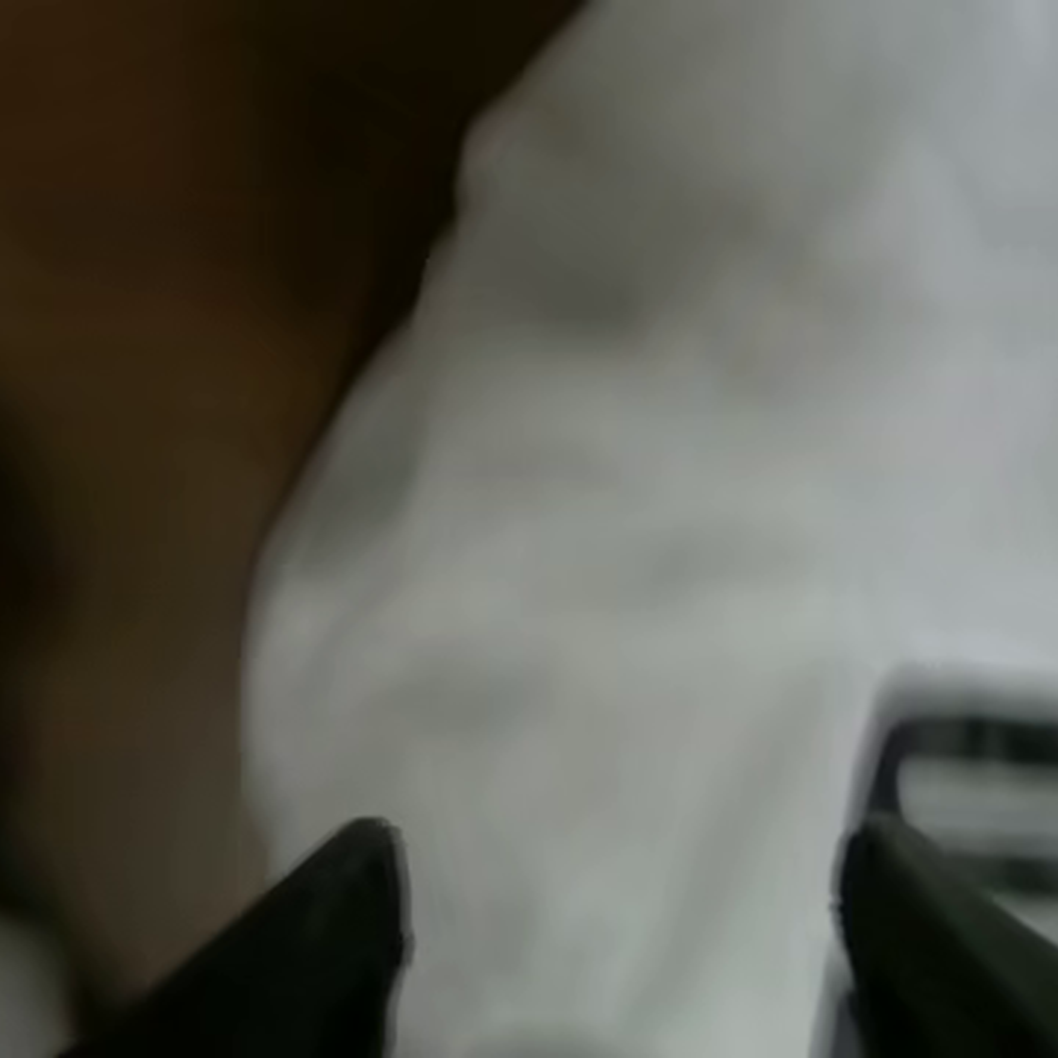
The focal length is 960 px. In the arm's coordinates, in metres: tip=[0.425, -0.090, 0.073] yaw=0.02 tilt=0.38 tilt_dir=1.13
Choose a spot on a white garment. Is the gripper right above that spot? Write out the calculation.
White garment: pixel (974, 348)
Where the gripper would land: (544, 666)
Error right in the picture: about 0.078 m
Error up in the picture: about 0.057 m
Picture right, in the arm's axes = (cos(yaw), sin(yaw)) = (cos(0.02), sin(0.02)) = (1.000, 0.020)
Picture up, in the arm's axes = (-sin(yaw), cos(yaw)) = (-0.020, 1.000)
Move = error right * picture right + error up * picture up = 0.078 * (1.000, 0.020) + 0.057 * (-0.020, 1.000) = (0.077, 0.059) m
Target = tip + move = (0.425, -0.090) + (0.077, 0.059) = (0.502, -0.031) m
Distance to move = sqrt(0.077^2 + 0.059^2) = 0.097 m
Lined up (within 0.02 m)? 0.097 >= 0.02, so no
